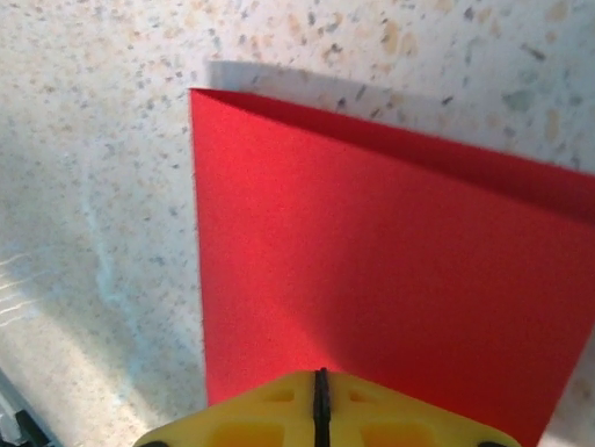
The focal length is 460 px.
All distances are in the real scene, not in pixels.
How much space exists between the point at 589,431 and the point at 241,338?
0.280 feet

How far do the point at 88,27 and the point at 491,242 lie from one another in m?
0.151

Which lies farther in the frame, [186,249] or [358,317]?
[186,249]

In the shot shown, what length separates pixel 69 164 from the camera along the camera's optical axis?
0.206 meters

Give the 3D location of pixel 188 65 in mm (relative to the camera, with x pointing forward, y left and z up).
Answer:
(126, 30, 43)

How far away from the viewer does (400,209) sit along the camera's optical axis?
0.260 feet

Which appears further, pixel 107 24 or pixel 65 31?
pixel 65 31

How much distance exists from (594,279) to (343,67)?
59 millimetres

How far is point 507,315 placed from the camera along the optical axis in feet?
0.230

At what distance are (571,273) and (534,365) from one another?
0.017 meters

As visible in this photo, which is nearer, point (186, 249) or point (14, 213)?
point (186, 249)

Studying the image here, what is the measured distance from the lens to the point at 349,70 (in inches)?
3.58

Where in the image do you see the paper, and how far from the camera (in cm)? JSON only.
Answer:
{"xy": [394, 256], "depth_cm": 8.3}

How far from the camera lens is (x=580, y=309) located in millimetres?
63

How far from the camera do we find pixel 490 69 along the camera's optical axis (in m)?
0.072

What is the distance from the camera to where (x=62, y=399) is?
1.186 ft

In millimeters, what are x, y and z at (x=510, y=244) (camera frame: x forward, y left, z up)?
(67, -32, -3)

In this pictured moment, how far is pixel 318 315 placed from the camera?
0.335 ft
